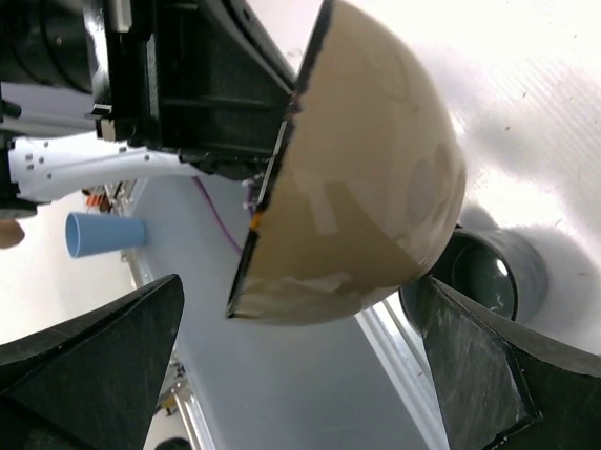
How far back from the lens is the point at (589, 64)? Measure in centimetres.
29.8

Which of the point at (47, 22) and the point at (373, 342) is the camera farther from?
point at (373, 342)

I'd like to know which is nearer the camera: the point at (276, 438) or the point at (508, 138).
point at (508, 138)

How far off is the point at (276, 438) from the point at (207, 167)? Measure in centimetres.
39.1

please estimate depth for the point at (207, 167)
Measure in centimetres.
43.6

